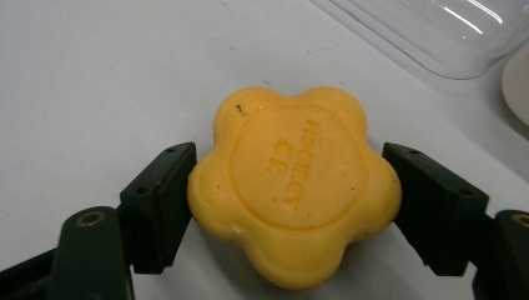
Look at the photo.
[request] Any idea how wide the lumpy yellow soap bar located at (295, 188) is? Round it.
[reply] About 6 centimetres.
